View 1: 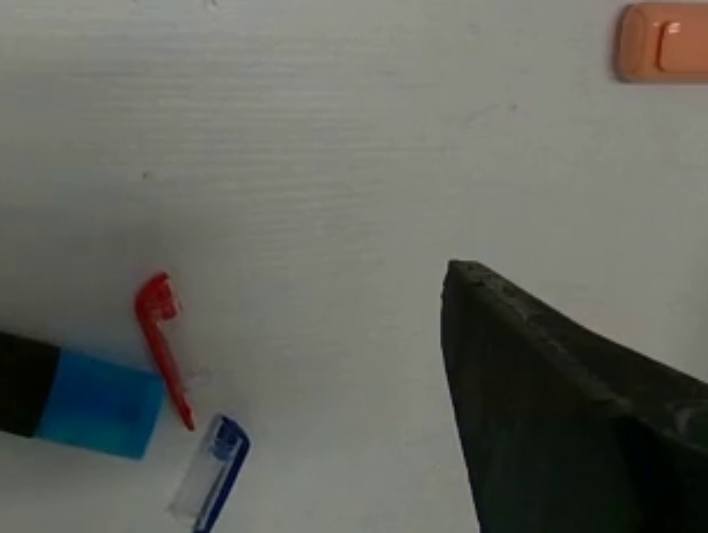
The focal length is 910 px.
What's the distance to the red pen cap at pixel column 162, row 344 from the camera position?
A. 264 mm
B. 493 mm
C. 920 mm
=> A. 264 mm
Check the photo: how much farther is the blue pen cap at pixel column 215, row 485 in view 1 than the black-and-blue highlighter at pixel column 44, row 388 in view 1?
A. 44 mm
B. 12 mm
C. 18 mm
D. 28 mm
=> A. 44 mm
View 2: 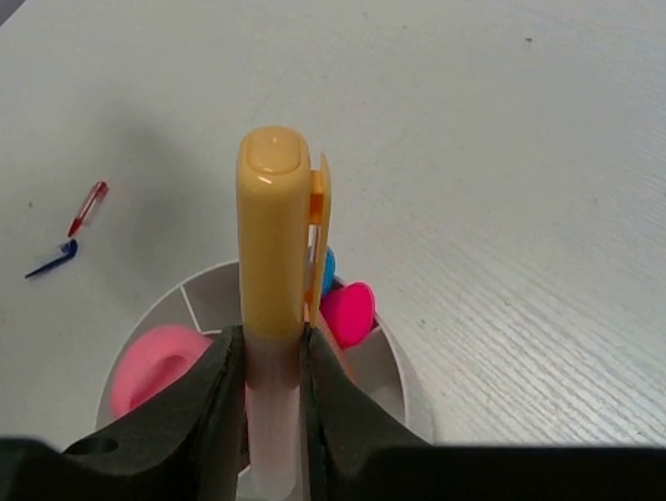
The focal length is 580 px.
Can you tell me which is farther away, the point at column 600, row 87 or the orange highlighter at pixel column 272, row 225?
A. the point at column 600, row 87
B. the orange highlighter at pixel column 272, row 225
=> A. the point at column 600, row 87
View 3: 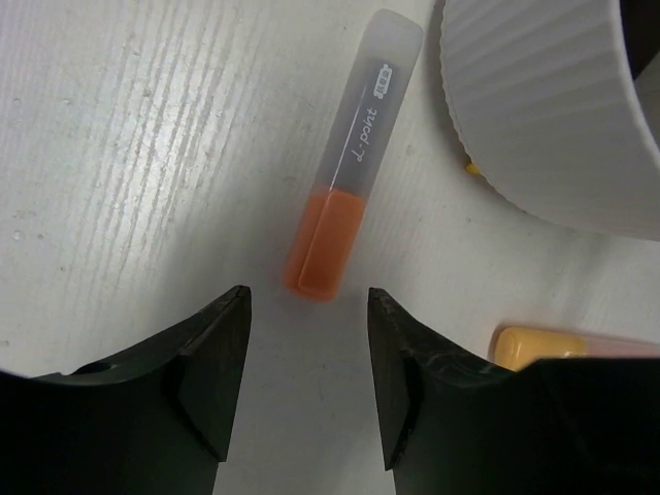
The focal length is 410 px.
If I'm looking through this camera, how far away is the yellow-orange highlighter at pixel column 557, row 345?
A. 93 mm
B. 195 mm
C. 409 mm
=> B. 195 mm
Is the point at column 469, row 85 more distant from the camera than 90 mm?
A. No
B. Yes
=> B. Yes
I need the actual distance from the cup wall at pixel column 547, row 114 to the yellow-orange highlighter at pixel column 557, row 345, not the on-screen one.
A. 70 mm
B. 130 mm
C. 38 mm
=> B. 130 mm
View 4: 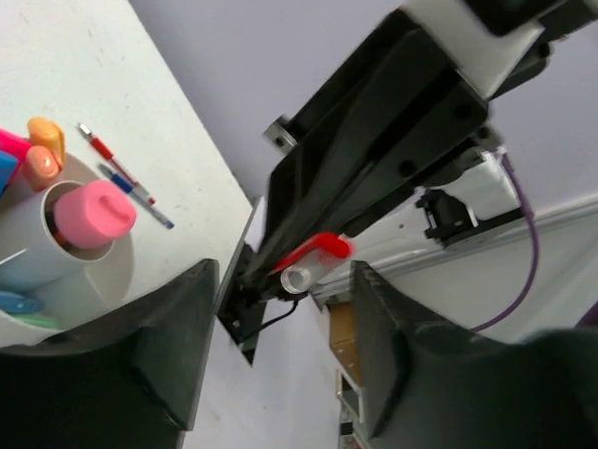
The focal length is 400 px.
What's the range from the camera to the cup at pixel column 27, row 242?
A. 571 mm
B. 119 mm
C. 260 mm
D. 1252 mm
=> C. 260 mm
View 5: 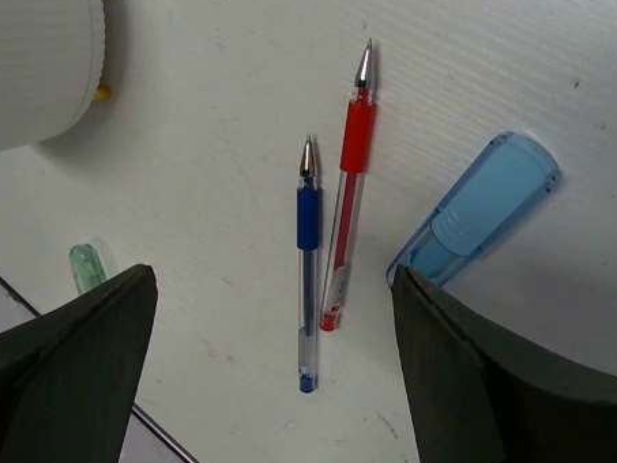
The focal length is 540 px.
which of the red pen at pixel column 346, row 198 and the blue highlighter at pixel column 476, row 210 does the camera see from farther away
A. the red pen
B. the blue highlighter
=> A. the red pen
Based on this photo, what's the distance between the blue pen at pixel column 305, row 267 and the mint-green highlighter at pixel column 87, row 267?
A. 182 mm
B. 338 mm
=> A. 182 mm
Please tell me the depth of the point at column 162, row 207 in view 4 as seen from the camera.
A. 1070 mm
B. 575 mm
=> B. 575 mm
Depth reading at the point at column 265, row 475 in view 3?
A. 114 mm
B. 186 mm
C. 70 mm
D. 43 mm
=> B. 186 mm
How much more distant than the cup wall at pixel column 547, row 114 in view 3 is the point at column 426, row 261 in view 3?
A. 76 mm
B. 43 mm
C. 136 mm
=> A. 76 mm
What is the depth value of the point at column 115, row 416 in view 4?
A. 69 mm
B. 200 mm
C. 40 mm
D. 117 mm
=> A. 69 mm
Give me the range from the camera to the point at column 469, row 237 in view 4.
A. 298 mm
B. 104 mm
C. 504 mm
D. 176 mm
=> C. 504 mm
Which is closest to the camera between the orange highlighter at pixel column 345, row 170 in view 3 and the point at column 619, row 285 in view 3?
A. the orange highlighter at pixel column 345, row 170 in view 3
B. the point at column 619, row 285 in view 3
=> A. the orange highlighter at pixel column 345, row 170 in view 3
